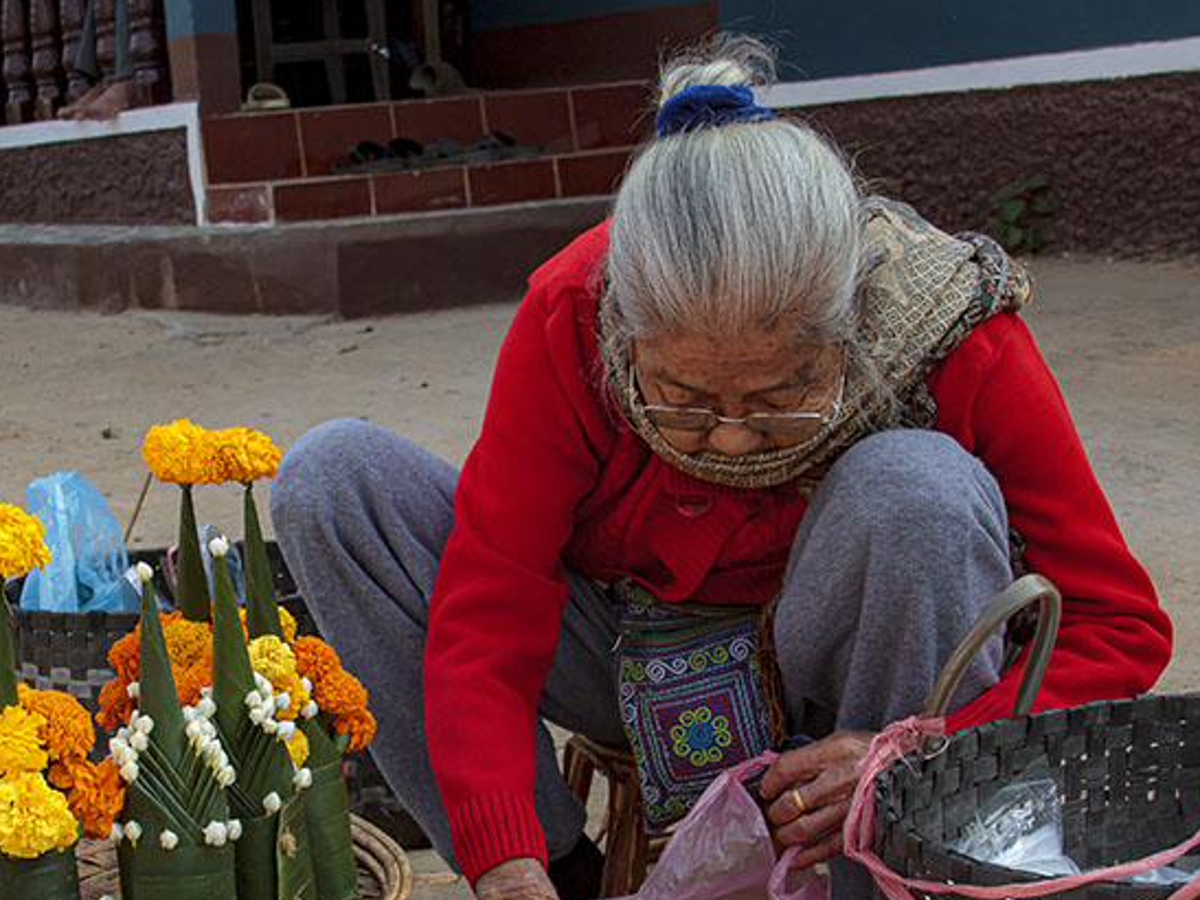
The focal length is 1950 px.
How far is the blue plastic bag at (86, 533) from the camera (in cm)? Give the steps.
Edge pixels: (76, 471), (76, 612)
Real size ≈ 17.6 cm
Size in the image = 612 - 471 = 141 px
Depth = focal length × real size / size in the image = 1950 × 17.6 / 141 = 243.4 cm
